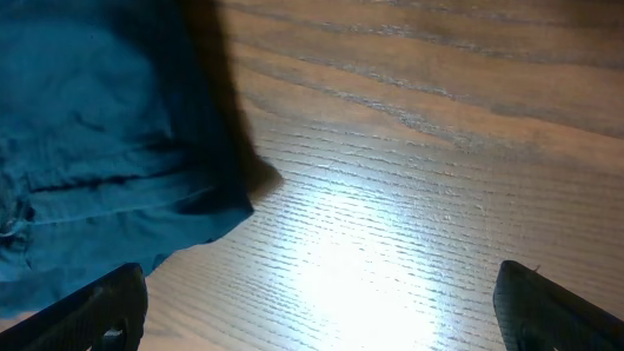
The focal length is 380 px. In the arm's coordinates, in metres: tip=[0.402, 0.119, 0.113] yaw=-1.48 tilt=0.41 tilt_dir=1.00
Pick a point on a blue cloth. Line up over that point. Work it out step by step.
Blue cloth: at (92, 178)
Where the gripper would land: (392, 179)
Error right in the picture ≈ -0.158 m
Error up in the picture ≈ -0.001 m
Picture right, in the arm's axes = (cos(yaw), sin(yaw)) = (cos(-1.48), sin(-1.48)) = (0.091, -0.996)
Picture up, in the arm's axes = (-sin(yaw), cos(yaw)) = (0.996, 0.091)
Move = error right × picture right + error up × picture up = -0.158 × (0.091, -0.996) + (-0.001) × (0.996, 0.091) = (-0.015, 0.157) m
Goal = tip + move = (0.402, 0.119) + (-0.015, 0.157) = (0.387, 0.276) m
Distance to move = √((-0.015)² + 0.157²) = 0.158 m
Lined up to begin with (within 0.02 m)? 0.158 ≥ 0.02, so no
